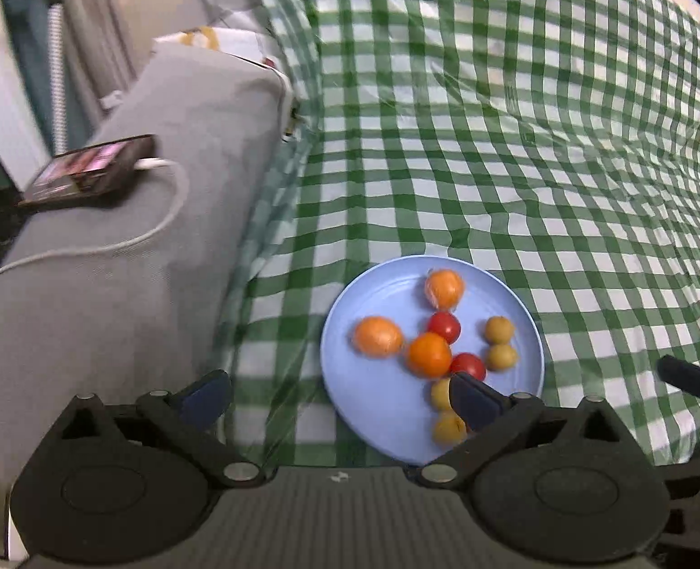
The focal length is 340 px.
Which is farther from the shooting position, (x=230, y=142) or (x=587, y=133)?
(x=587, y=133)

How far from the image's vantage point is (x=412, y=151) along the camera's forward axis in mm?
468

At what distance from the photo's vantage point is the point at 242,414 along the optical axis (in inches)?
9.78

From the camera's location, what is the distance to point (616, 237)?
1.209ft

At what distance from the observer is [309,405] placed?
261 mm

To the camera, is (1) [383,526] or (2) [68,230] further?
(2) [68,230]

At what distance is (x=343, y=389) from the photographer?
25.7 cm

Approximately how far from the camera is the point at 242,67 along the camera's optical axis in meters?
0.352

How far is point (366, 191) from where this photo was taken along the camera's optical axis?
40.8 cm

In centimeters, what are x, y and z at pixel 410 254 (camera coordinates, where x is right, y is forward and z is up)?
(6.2, 34.1, 3.1)

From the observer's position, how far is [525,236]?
0.373 metres

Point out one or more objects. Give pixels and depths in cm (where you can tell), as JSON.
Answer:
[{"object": "phone", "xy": [93, 171], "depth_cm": 19.5}, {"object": "green checked cloth", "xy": [487, 171], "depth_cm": 44.2}, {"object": "red tomato", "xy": [468, 366]}]

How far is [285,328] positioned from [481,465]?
0.245m

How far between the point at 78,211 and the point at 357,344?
0.247 meters

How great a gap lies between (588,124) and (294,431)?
72.5 centimetres

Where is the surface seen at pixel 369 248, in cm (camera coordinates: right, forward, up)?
(2.0, 34.2, 3.7)

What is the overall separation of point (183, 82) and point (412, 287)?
341 millimetres

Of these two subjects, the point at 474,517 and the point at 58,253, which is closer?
the point at 474,517
